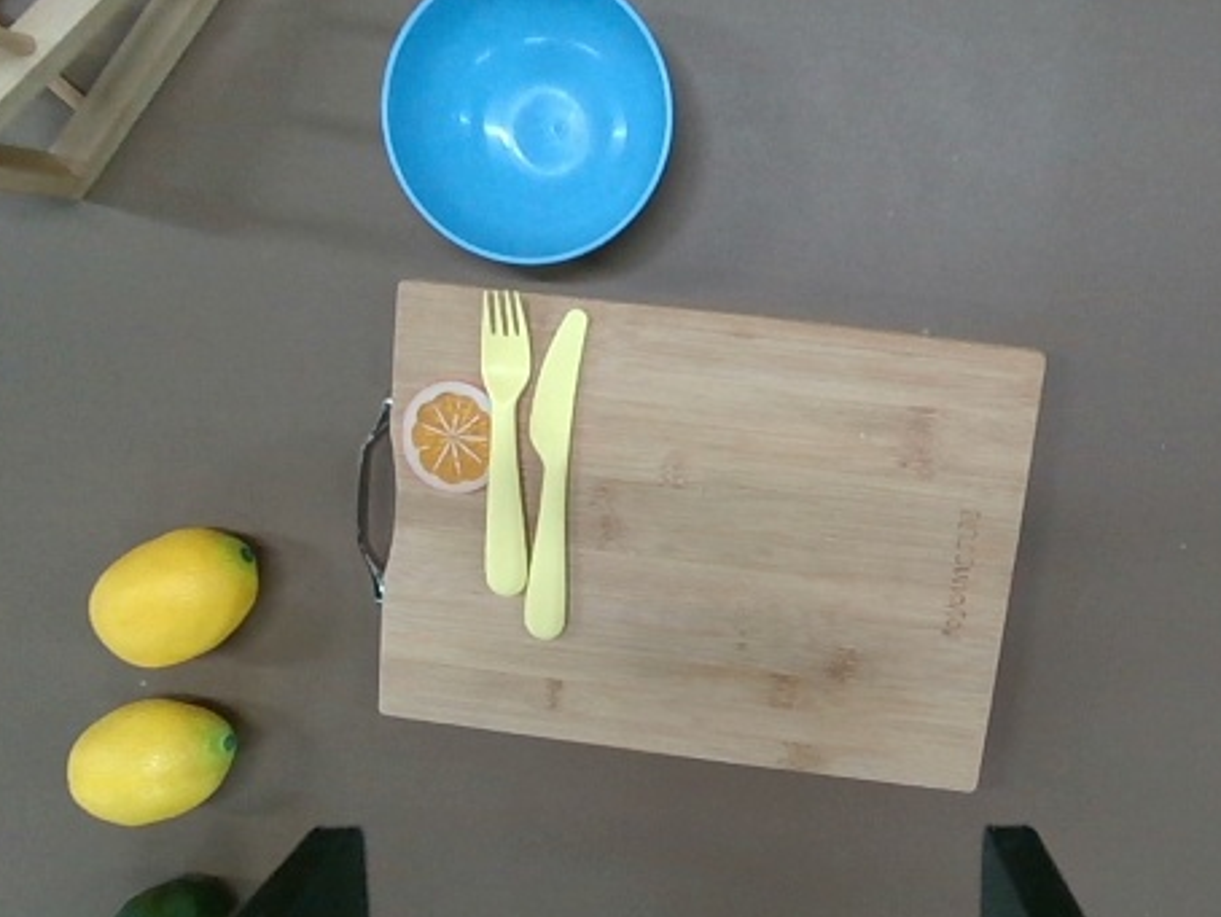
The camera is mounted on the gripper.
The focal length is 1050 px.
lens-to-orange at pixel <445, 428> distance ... 53.7 cm
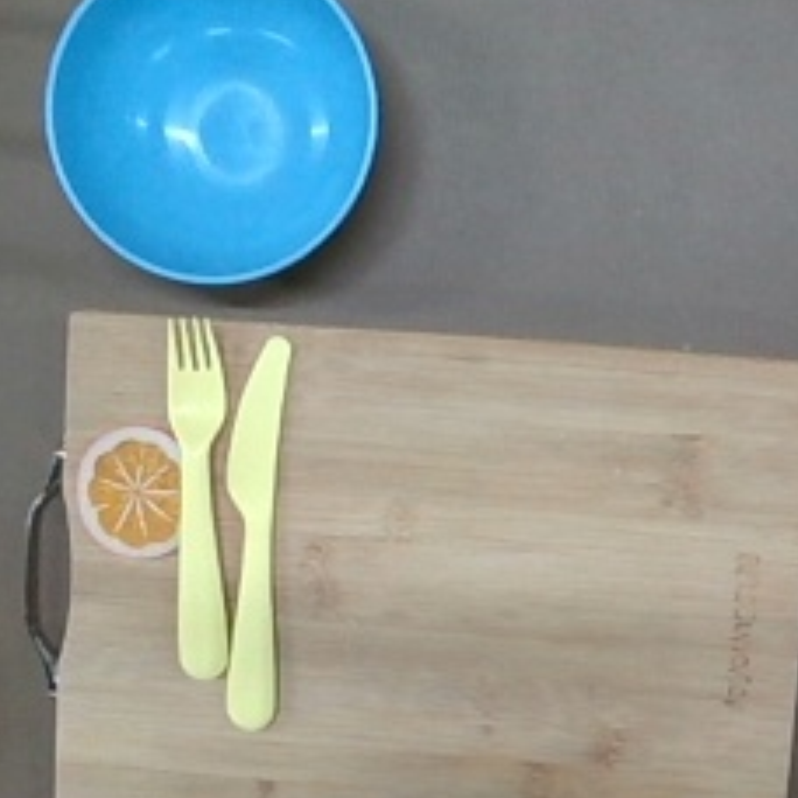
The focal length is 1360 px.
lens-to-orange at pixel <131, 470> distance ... 59.2 cm
